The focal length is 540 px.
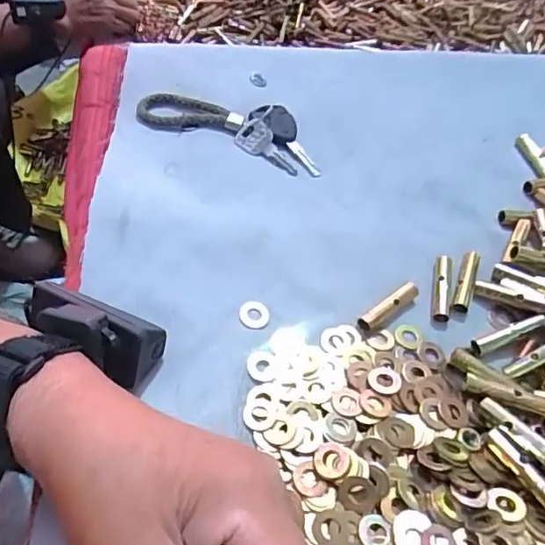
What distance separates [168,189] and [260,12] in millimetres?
612

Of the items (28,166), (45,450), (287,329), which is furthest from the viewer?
(28,166)

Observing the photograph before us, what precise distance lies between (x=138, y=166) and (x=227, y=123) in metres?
0.08

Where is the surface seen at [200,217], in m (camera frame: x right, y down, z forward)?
(-0.046, -0.034, 0.336)

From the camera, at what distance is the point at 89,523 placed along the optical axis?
0.18 metres

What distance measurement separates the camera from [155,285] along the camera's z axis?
0.30 meters

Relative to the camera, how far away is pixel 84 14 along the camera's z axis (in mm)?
779

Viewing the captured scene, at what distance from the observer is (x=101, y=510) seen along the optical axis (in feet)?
0.58

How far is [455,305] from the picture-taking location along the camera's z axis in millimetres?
332

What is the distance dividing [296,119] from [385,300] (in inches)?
6.70

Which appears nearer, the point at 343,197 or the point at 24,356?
the point at 24,356

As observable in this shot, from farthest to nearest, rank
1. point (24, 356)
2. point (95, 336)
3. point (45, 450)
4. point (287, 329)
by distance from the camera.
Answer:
point (287, 329)
point (95, 336)
point (24, 356)
point (45, 450)

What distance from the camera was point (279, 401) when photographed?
28.1 centimetres

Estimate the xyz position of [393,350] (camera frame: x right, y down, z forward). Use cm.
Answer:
(6.7, 4.3, 31.2)

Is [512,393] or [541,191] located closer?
[512,393]

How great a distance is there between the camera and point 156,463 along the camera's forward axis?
18.5 centimetres

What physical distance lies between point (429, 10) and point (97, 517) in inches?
36.14

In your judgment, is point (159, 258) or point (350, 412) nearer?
point (350, 412)

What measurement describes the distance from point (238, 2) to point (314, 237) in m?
0.65

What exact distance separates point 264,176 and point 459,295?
14.8 cm

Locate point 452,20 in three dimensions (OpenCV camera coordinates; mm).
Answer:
(277, -392, 873)

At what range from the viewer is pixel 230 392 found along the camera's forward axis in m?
0.28

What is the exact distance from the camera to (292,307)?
0.32 m
